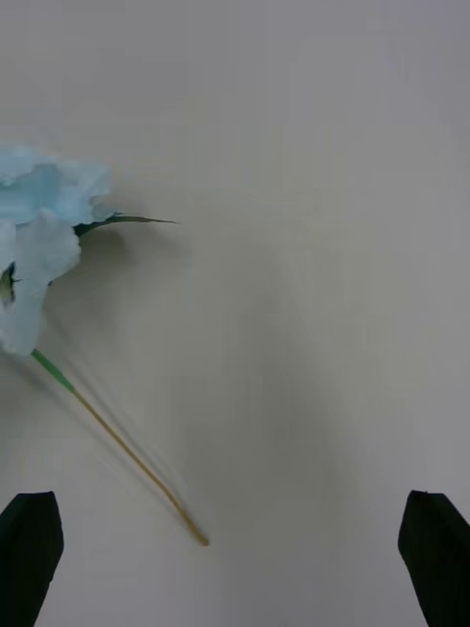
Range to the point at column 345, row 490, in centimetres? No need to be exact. 34
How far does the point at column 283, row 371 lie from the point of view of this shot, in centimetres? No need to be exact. 32
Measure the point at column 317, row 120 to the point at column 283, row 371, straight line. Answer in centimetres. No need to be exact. 22
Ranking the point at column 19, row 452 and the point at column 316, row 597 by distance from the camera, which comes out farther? point at column 316, row 597
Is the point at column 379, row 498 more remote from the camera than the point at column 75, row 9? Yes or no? Yes
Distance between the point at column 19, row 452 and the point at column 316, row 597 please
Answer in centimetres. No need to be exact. 27
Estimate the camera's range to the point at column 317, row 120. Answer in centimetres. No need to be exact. 33
